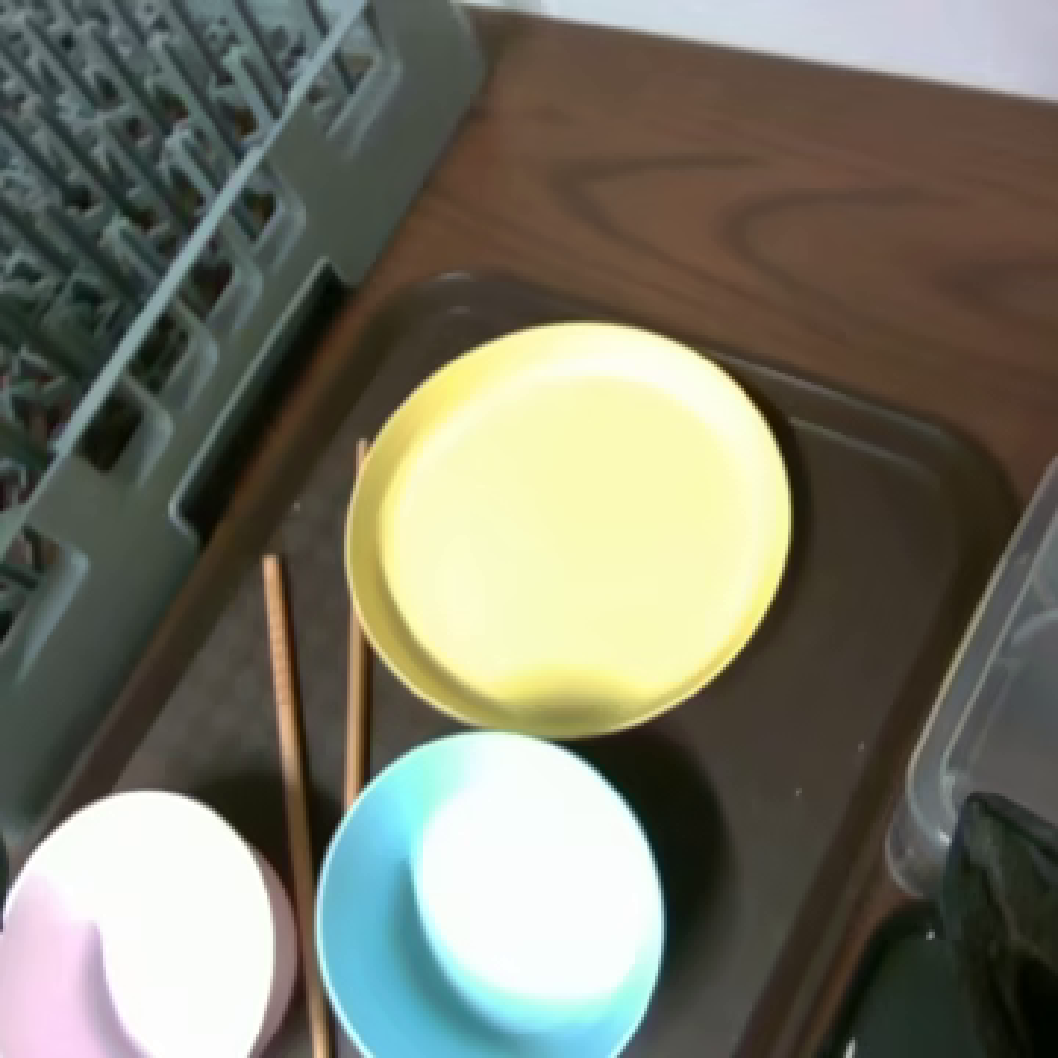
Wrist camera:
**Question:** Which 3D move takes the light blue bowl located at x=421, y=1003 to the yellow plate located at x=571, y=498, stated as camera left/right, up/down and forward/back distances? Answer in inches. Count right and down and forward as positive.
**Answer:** 2.5, -7.3, 2.9

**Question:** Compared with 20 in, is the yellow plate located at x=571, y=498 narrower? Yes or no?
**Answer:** Yes.

